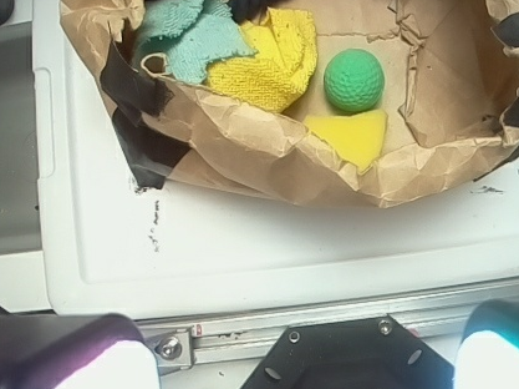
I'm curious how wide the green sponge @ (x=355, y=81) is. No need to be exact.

39 millimetres.

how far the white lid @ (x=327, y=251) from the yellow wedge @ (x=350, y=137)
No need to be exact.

77 millimetres.

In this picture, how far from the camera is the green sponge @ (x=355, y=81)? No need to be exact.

260 millimetres.

